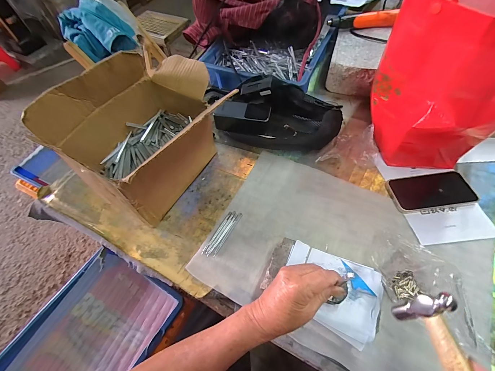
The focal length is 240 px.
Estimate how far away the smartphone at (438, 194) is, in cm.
46.4
